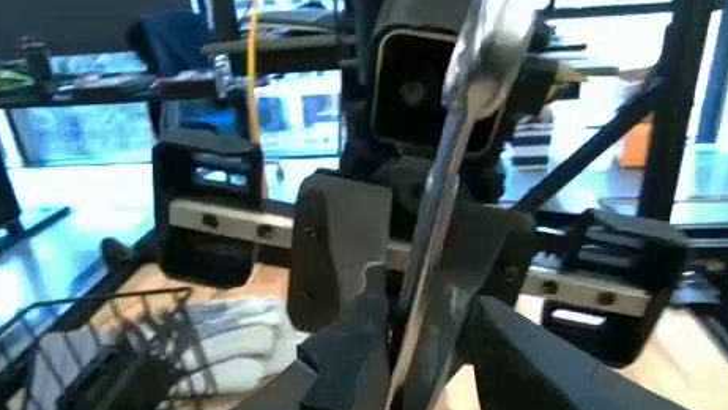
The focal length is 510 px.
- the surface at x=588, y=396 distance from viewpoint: 6 centimeters
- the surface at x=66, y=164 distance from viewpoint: 371 centimeters
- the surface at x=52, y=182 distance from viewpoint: 361 centimeters
